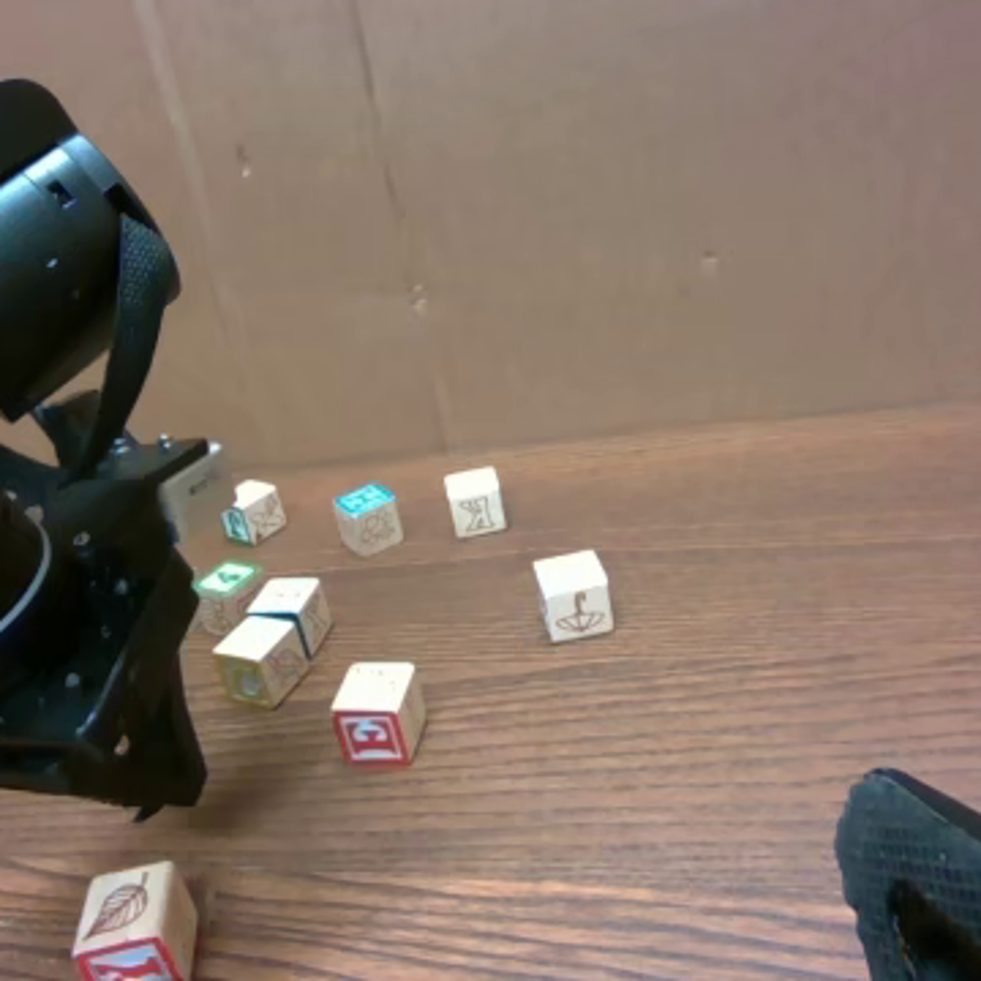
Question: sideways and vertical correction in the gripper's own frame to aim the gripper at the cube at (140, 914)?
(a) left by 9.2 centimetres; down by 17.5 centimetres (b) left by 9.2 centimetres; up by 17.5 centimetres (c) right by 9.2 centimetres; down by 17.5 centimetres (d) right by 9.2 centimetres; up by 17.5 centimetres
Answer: a

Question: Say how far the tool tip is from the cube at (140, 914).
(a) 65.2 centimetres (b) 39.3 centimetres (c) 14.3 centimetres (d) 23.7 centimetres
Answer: d

